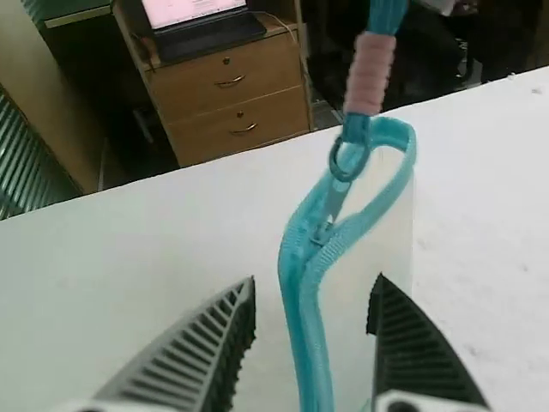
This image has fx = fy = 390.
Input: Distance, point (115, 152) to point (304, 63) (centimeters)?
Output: ~85.1 cm.
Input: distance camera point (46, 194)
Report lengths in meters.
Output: ~1.014 m.
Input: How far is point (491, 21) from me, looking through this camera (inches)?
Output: ~61.7 in.
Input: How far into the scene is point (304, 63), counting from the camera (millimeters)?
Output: ~1300 mm.
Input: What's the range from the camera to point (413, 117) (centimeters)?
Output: ~58.1 cm.
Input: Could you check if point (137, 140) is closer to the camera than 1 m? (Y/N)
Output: N.
